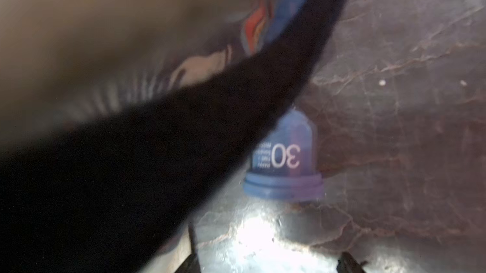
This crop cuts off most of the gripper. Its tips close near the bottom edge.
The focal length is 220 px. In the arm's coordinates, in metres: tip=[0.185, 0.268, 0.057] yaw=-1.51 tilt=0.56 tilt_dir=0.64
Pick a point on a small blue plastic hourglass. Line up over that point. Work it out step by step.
Small blue plastic hourglass: pixel (291, 156)
Going straight down, the gripper lands at: (291, 228)
Error right in the picture ≈ 0.007 m
Error up in the picture ≈ 0.045 m
Picture right, in the arm's axes = (cos(yaw), sin(yaw)) = (cos(-1.51), sin(-1.51)) = (0.061, -0.998)
Picture up, in the arm's axes = (-sin(yaw), cos(yaw)) = (0.998, 0.061)
Move = error right × picture right + error up × picture up = 0.007 × (0.061, -0.998) + 0.045 × (0.998, 0.061) = (0.045, -0.004) m
Goal = tip + move = (0.185, 0.268) + (0.045, -0.004) = (0.230, 0.264) m
Distance to move = √(0.045² + (-0.004)²) = 0.045 m
Already lined up (within 0.02 m)? 0.045 ≥ 0.02, so no
